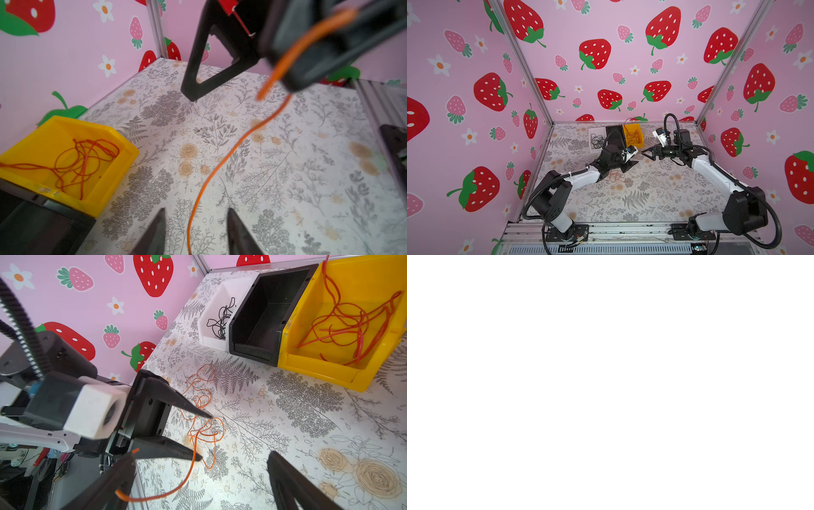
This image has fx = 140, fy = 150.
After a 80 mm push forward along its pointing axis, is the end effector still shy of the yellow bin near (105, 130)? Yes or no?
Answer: yes
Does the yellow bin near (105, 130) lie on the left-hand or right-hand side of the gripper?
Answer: left
